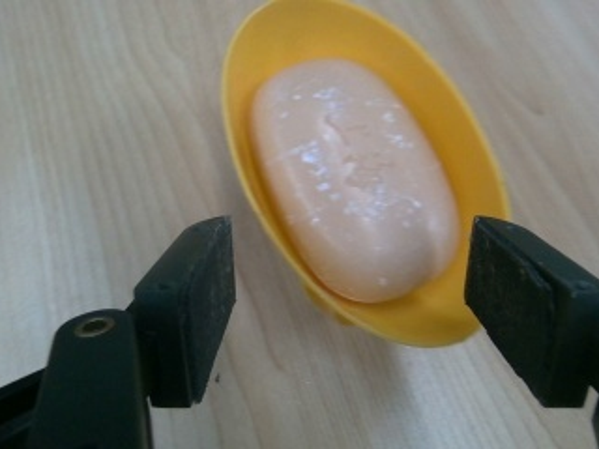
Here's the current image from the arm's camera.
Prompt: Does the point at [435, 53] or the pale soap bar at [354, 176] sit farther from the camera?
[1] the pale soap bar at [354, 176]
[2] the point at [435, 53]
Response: 2

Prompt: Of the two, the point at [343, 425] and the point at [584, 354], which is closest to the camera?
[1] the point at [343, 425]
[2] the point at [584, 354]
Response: 2

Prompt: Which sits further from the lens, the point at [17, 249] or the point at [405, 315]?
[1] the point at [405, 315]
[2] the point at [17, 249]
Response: 2

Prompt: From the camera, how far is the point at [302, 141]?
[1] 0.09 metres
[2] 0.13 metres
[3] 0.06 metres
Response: 2

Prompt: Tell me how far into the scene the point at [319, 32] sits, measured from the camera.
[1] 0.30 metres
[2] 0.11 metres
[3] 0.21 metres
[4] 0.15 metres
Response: 4

